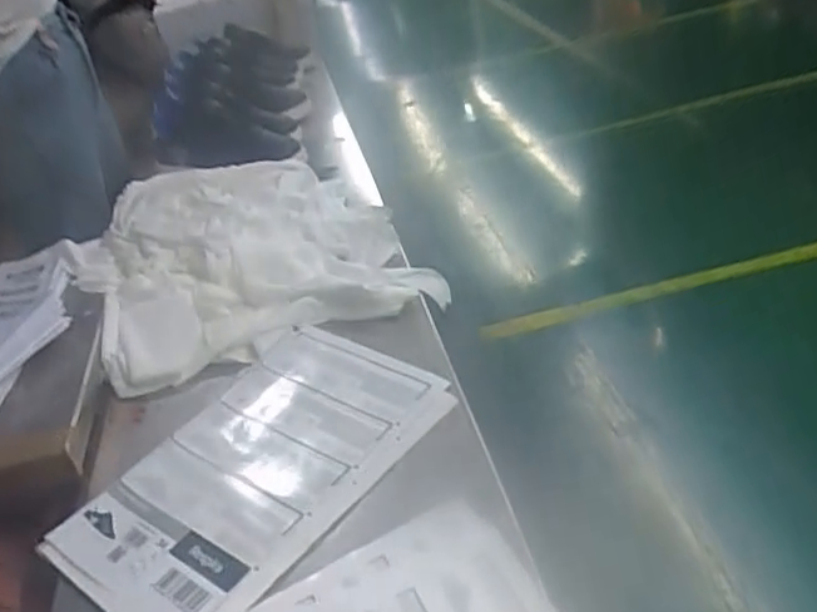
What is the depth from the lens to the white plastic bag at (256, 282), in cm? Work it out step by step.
Edge pixels: (105, 373), (440, 275)
Physical span parallel to the image plane ≈ 31.6 cm
Apparent span = √((440 − 105)² + (373 − 275)²) = 349 px
Focal length ≈ 770 px
Distance = focal length × physical span / apparent span = 770 × 31.6 / 349 = 69.7 cm
